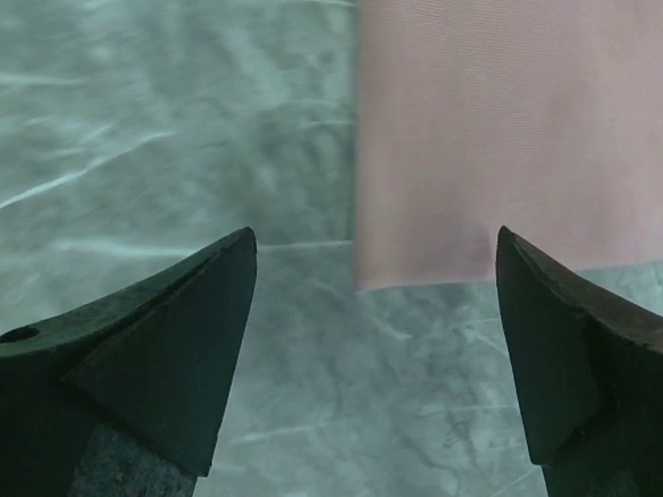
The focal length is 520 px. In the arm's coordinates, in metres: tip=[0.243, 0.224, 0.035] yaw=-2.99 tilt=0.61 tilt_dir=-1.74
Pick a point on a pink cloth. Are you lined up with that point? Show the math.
Pink cloth: pixel (582, 52)
Where the gripper would land if lowered straight down: (360, 213)
Gap right in the picture ~ 0.075 m
Gap up in the picture ~ 0.050 m
Picture right, in the arm's axes = (cos(yaw), sin(yaw)) = (cos(-2.99), sin(-2.99)) = (-0.989, -0.151)
Picture up, in the arm's axes = (-sin(yaw), cos(yaw)) = (0.151, -0.989)
Move = gap right * picture right + gap up * picture up = 0.075 * (-0.989, -0.151) + 0.050 * (0.151, -0.989) = (-0.067, -0.061) m
New position = tip + move = (0.243, 0.224) + (-0.067, -0.061) = (0.176, 0.163) m
Length of the move = sqrt((-0.067)**2 + (-0.061)**2) = 0.091 m
Lined up (within 0.02 m)? 0.091 >= 0.02, so no
